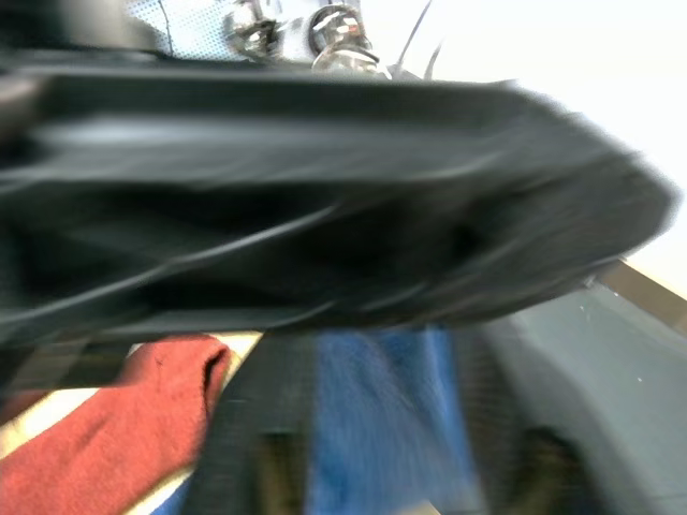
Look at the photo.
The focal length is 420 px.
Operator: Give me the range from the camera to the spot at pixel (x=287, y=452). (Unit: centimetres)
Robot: Roughly 6.1 cm
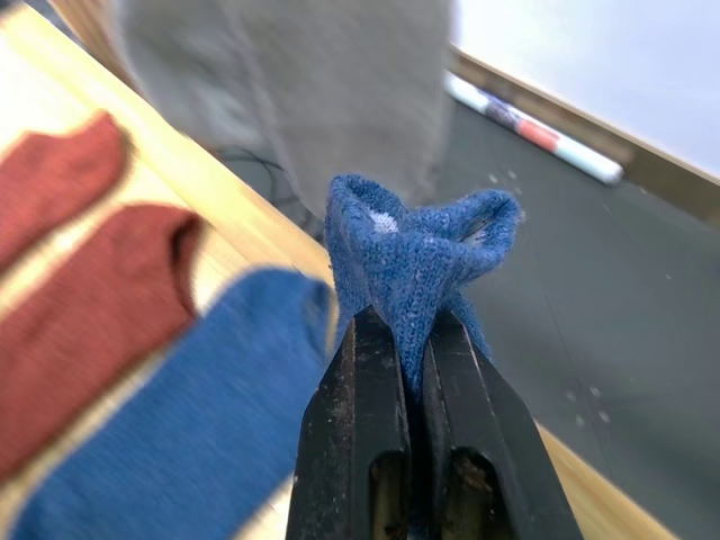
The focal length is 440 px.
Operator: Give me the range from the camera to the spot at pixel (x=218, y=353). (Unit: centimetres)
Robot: Roughly 22.8 cm
